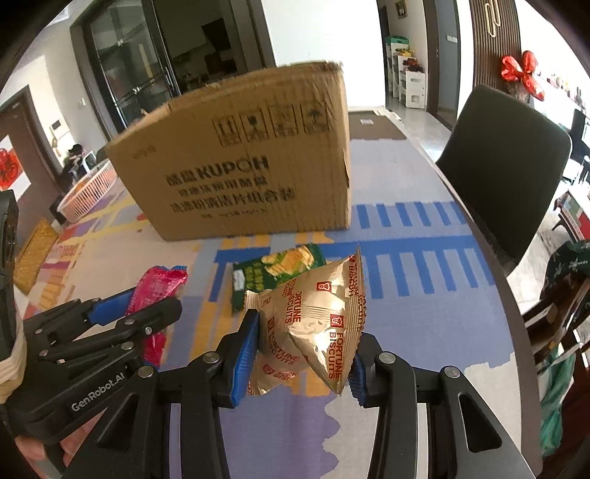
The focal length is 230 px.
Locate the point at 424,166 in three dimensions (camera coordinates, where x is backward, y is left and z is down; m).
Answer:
(-0.275, -0.182, -0.126)

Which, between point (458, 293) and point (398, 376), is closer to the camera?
point (398, 376)

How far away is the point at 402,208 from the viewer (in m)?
0.229

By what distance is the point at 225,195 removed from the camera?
0.192 metres

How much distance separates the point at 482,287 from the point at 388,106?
3430 mm

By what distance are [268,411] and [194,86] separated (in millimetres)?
4045

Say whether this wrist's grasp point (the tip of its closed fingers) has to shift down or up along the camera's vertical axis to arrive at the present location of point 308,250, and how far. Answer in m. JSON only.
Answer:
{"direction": "up", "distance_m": 0.039}

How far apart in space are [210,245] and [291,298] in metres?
0.178

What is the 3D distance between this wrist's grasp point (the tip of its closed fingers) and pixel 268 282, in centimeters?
6.3

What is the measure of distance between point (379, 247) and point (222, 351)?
16.8cm

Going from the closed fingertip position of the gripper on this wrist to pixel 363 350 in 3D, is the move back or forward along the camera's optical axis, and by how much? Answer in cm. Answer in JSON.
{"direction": "back", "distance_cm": 5.1}

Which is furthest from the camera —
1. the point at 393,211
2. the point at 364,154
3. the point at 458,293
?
the point at 364,154

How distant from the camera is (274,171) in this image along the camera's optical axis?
0.169 metres

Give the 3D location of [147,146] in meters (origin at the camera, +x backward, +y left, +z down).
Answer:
(-0.147, 0.130, -0.092)

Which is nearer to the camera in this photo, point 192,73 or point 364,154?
point 364,154

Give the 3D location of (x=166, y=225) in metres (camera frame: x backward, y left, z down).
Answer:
(-0.231, 0.154, -0.033)

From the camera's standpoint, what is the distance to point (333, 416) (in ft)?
0.399

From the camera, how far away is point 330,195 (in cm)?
18.5

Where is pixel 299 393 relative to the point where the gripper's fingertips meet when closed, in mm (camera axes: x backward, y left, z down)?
(-6, 0, 60)

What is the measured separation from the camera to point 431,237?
198 mm

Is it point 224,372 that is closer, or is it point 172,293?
point 224,372

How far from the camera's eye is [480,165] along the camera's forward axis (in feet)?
1.394

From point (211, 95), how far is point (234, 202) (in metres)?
0.100

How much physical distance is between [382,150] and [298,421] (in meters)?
0.364

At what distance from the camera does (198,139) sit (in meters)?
0.145

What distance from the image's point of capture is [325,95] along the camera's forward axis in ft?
0.383

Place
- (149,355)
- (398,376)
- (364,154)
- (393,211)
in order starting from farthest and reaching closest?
(364,154) → (393,211) → (149,355) → (398,376)
